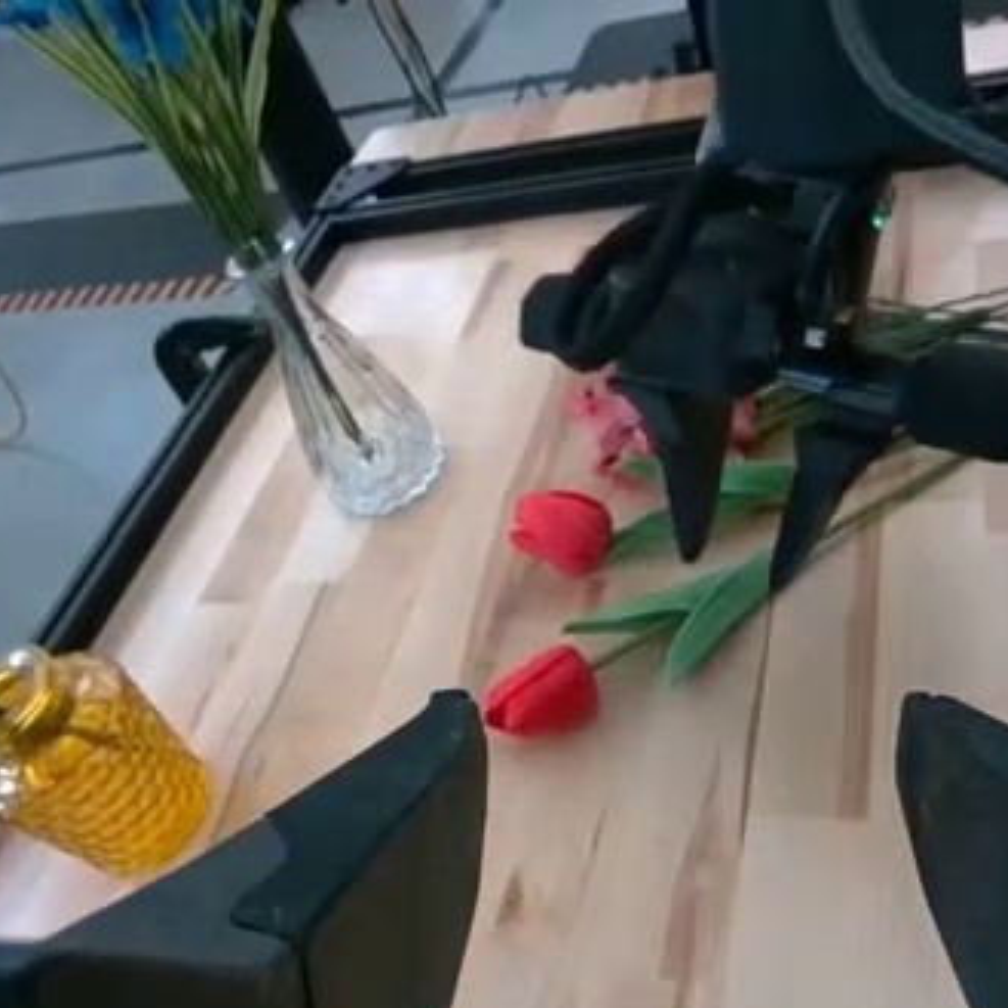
**Question:** Give your best guess for how wide the red flower @ (559, 531) is. No need to be exact. Use a full sentence.
**Answer:** From the image, the width of the red flower @ (559, 531) is estimated at 5 centimetres.

**Question:** Work out how far the red flower @ (559, 531) is from the camera's viewpoint. No need to be exact. Use a full sentence.
**Answer:** The range from the camera to the red flower @ (559, 531) is 45 centimetres.

